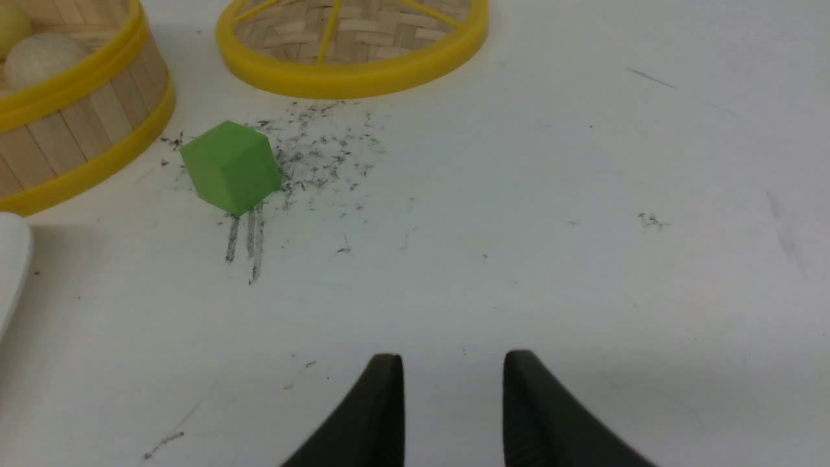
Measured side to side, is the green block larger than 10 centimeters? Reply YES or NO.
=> NO
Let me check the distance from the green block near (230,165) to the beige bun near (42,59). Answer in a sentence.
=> It comes to 15.5 centimeters.
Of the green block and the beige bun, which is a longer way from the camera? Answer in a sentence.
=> The beige bun is further away.
